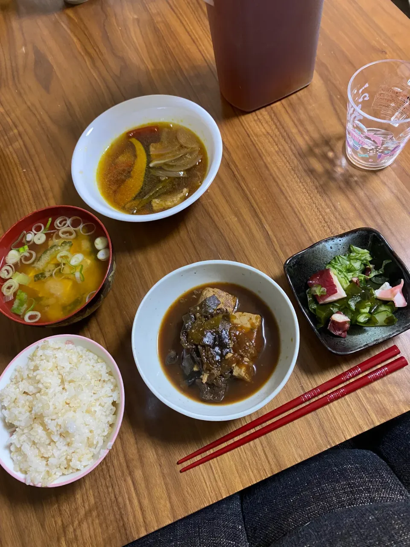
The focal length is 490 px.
### From the viewpoint of this shot, is the white ceramic bowl near (171, 295) under 40 inches away?
[1] No
[2] Yes
2

### I need to know which of the red chopstick near (301, 400) and the pumpkin piece in soup near (134, 177) is farther from the camera.
[1] the pumpkin piece in soup
[2] the red chopstick
1

### If you measured from the camera, how much farther would the surface at (48, 102) be than the surface at (394, 288)?
[1] 6.1 inches
[2] 3.2 inches
[3] 0.8 inches
[4] 1.6 inches
1

### Tell me the distance from the viewpoint to the braised tofu near (222, 298).
[1] 4.0 inches
[2] 8.4 inches
[3] 17.8 inches
3

### the surface at (190, 228) vs the white bowl with braised dish near (215, 339), which is further away
[1] the white bowl with braised dish near (215, 339)
[2] the surface at (190, 228)
2

